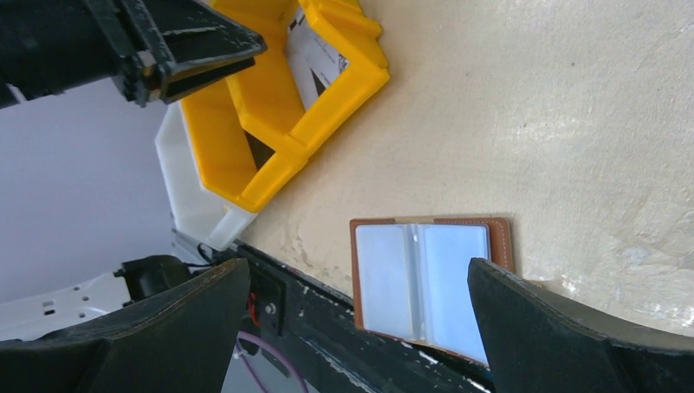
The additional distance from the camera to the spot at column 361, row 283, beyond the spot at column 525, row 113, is 11.1 cm.
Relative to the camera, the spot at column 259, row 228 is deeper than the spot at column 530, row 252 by 26.4 cm.
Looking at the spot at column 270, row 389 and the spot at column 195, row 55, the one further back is the spot at column 270, row 389.
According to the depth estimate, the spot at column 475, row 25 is 25.4 cm from the camera.
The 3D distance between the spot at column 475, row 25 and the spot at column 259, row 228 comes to 35.4 cm.
